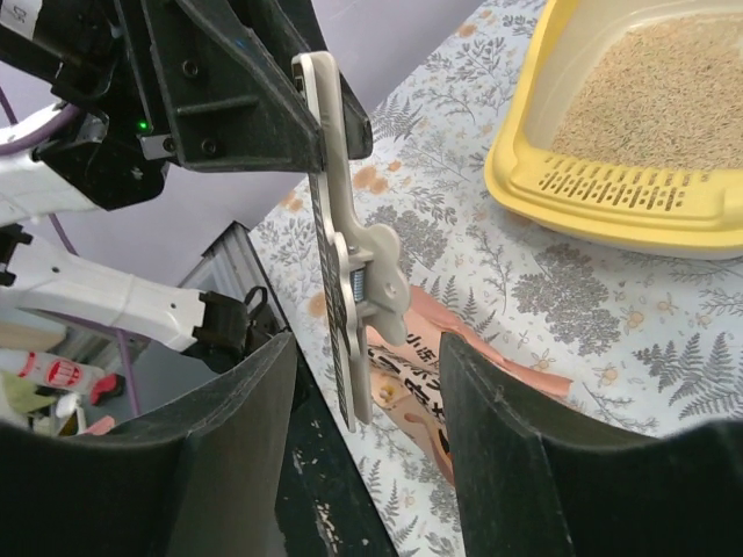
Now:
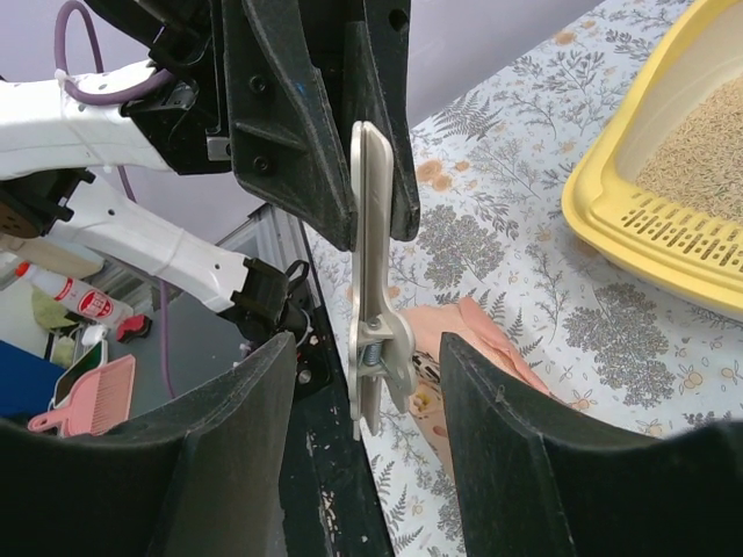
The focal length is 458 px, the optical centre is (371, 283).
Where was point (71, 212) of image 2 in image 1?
[13, 276]
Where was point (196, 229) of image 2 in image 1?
[152, 277]
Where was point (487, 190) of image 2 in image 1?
[421, 184]
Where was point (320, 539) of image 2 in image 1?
[323, 552]
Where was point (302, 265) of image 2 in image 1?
[260, 290]
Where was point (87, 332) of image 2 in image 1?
[61, 403]
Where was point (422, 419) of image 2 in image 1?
[391, 410]
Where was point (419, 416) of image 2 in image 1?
[388, 407]
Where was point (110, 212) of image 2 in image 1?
[55, 270]
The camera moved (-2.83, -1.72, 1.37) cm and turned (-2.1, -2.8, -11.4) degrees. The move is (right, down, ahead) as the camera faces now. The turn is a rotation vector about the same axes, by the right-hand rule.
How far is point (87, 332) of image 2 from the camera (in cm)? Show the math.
Match in image 1: (61, 403)
Lens distortion: small
With the camera's turn undone = (61, 403) rotated by (2.1, 2.8, 11.4) degrees = (79, 323)
Disparity in y = 323 − 332 = -9 px, too small to triangulate
Depth by eye ≈ 93.7 cm
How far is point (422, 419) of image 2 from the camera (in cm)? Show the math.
Match in image 1: (391, 410)
Lens distortion: small
With the camera's turn undone = (391, 410) rotated by (2.1, 2.8, 11.4) degrees = (389, 396)
Disparity in x = 389 − 422 = -33 px
Pixels from centre = 389 − 371 = 18 px
Depth = (focal length × move right − pixels from centre × move ahead) ÷ disparity = (458 × (-2.83) − 18 × 1.37) ÷ (-33) = (-1296.14 − 24.66) ÷ (-33) = -1320.8 ÷ (-33) = 40.0 cm
